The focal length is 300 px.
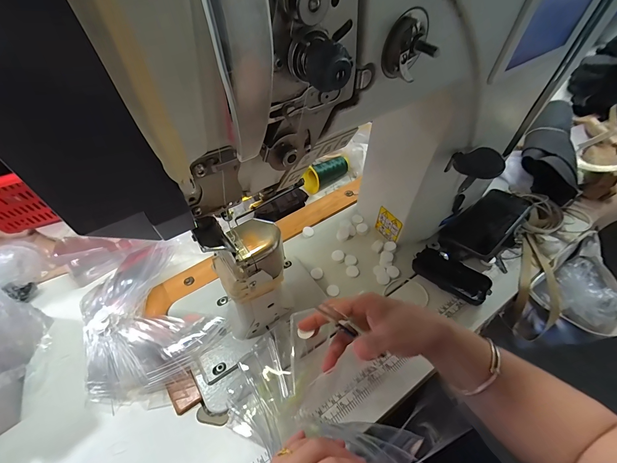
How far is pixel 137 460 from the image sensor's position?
1.109 ft

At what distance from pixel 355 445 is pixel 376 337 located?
0.136 meters

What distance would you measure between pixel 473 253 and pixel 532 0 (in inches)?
13.82

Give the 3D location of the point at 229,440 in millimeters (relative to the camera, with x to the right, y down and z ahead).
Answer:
(-91, 242, 343)

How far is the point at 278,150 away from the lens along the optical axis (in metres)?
0.187

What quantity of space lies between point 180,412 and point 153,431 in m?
0.034

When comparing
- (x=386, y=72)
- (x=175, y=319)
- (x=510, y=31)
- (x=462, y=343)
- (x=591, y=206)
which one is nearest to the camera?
(x=386, y=72)

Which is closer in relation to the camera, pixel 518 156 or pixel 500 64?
pixel 500 64

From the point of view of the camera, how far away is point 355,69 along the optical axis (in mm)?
187

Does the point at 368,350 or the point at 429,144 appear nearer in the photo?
the point at 368,350

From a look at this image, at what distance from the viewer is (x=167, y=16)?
11.9cm

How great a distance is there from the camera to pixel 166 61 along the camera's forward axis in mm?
128

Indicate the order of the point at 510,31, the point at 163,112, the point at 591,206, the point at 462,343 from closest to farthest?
the point at 163,112 < the point at 510,31 < the point at 462,343 < the point at 591,206

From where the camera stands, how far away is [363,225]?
53.3 cm

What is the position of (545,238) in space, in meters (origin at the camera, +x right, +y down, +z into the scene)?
(0.397, 0.012, 0.495)

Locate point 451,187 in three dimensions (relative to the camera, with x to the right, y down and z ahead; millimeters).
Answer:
(209, -64, 435)

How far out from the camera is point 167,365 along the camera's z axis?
385mm

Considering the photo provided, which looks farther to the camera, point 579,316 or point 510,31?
point 579,316

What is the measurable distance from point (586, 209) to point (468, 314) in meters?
0.339

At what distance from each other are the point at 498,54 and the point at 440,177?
16.8cm

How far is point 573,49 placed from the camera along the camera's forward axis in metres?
0.339

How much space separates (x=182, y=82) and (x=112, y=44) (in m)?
0.029

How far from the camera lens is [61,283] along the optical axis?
52.2 cm
